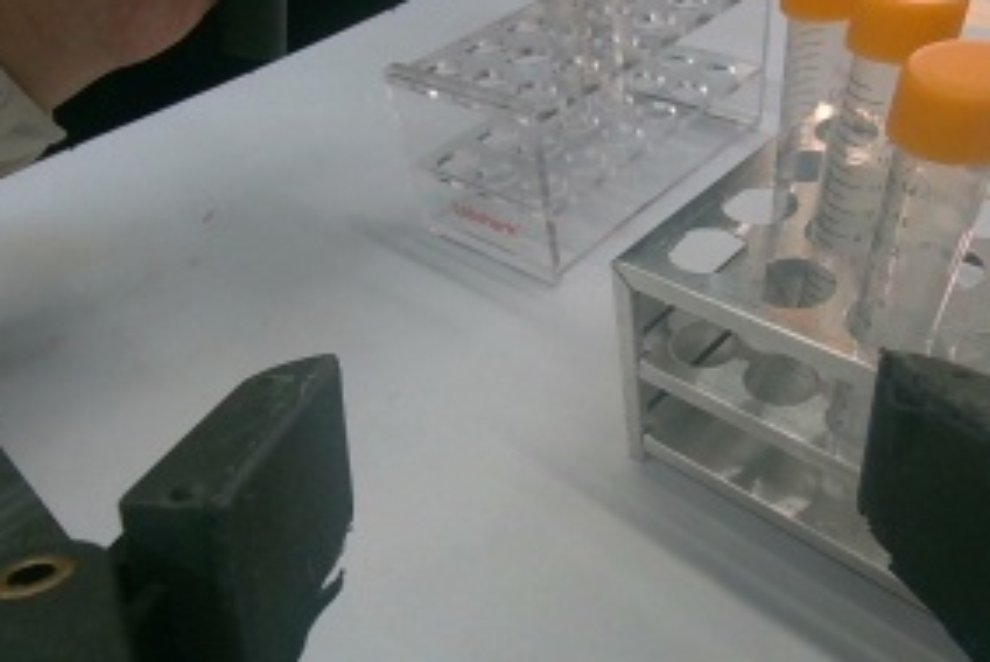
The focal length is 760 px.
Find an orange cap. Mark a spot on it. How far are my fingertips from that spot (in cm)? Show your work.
Where the fingertips would meet: at (612, 454), depth ≈ 11.2 cm
Orange cap: at (967, 96), depth ≈ 11.3 cm
Forward = object depth - fingertip depth = 11.3 - 11.2 = 0.1 cm
Right of the fingertips ≈ 5.4 cm
Down from the fingertips ≈ -5.4 cm
Total distance = sqrt(forward^2 + right^2 + down^2) = sqrt(0.1^2 + 5.4^2 + (-5.4)^2) = 7.6 cm
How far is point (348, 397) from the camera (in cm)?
27.4
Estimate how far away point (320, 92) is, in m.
0.47
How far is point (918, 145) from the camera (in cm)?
12.1
